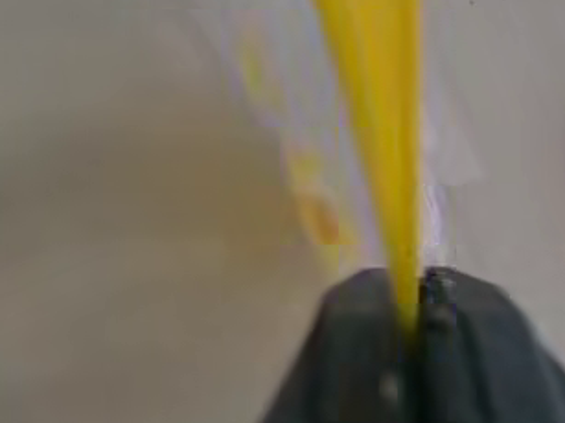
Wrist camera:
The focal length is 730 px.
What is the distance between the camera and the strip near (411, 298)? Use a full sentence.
The camera's distance to the strip near (411, 298) comes out to 79 mm.

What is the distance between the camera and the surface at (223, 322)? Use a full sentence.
The camera's distance to the surface at (223, 322) comes out to 164 mm.

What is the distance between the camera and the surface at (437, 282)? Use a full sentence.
The camera's distance to the surface at (437, 282) comes out to 80 mm.

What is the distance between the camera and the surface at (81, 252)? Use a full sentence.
The camera's distance to the surface at (81, 252) comes out to 146 mm.

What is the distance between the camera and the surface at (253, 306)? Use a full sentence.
The camera's distance to the surface at (253, 306) comes out to 172 mm.

